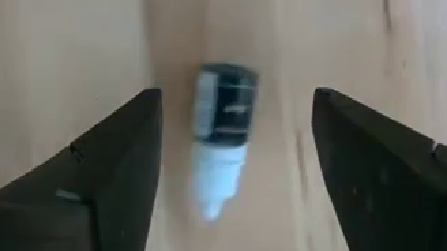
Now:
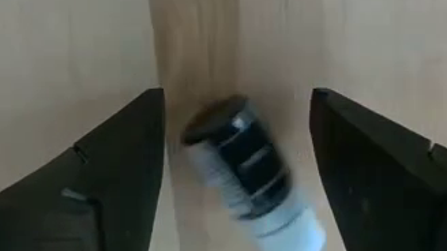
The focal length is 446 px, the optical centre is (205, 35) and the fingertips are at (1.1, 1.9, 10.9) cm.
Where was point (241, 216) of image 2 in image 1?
[205, 137]
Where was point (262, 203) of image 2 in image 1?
[227, 139]
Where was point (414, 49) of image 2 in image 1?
[343, 27]
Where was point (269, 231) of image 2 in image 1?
[225, 161]
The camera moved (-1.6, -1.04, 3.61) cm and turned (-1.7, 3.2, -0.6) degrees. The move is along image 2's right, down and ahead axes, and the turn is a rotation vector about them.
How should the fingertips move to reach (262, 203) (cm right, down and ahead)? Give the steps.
Same point in image 1: (227, 139)
Lens distortion: small
Without the rotation = (227, 139) rotated by (1.7, -3.2, 0.6) degrees = (201, 125)
Disparity in y = 125 - 203 = -78 px
Pixels from centre = 125 - 35 = 90 px
Depth = (focal length · move down - pixels from centre · move ahead) / disparity = (446 · (-1.04) - 90 · 3.61) / (-78) = (-463.84 - 324.9) / (-78) = -788.74 / (-78) = 10.1 cm
Right of the camera = (x - centre x) · depth / focal length = (262 - 205) · 10.1 / 446 = 1.3 cm
Down from the camera = (y - centre y) · depth / focal length = (203 - 35) · 10.1 / 446 = 3.8 cm
Offset = (right, down, depth) - fingertips = (1.3, 3.8, 10.1) - (1.1, 1.9, 10.9) = (0.2, 1.9, -0.8) cm
Would the fingertips close on that exact spot? maybe
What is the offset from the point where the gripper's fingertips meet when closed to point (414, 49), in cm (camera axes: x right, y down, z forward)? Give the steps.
Same point in image 1: (343, 27)
Lens distortion: small
Without the rotation = (343, 27) rotated by (1.7, -3.2, 0.6) degrees = (316, 15)
Disparity in x = 316 - 414 = -98 px
Pixels from centre = 316 - 205 = 111 px
Depth = (focal length · move right - pixels from centre · move ahead) / disparity = (446 · (-1.6) - 111 · 3.61) / (-98) = (-713.6 - 400.71) / (-98) = -1114.31 / (-98) = 11.4 cm
Right of the camera = (x - centre x) · depth / focal length = (414 - 205) · 11.4 / 446 = 5.3 cm
Down from the camera = (y - centre y) · depth / focal length = (49 - 35) · 11.4 / 446 = 0.4 cm
Offset = (right, down, depth) - fingertips = (5.3, 0.4, 11.4) - (1.1, 1.9, 10.9) = (4.2, -1.5, 0.5) cm
Would the fingertips close on that exact spot? maybe
